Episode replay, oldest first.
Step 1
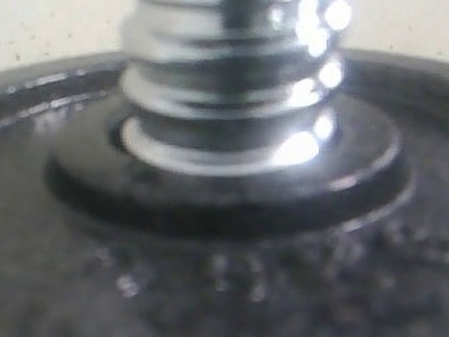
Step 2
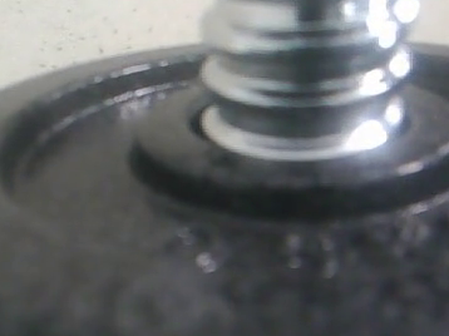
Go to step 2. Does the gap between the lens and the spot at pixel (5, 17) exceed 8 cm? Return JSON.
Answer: {"estimate": true}
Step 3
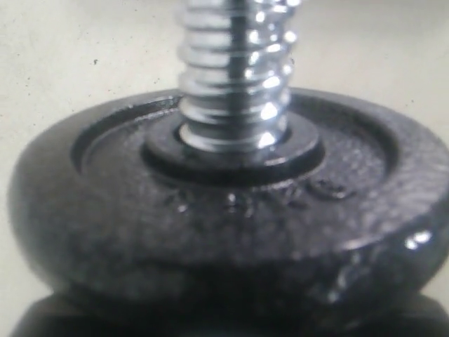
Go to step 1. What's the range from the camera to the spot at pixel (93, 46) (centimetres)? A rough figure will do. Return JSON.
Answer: {"estimate_cm": 20}
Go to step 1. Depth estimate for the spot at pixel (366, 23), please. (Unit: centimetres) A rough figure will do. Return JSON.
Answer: {"estimate_cm": 21}
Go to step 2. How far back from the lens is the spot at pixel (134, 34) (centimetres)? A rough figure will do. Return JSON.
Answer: {"estimate_cm": 20}
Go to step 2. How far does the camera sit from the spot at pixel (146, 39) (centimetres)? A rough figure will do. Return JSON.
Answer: {"estimate_cm": 20}
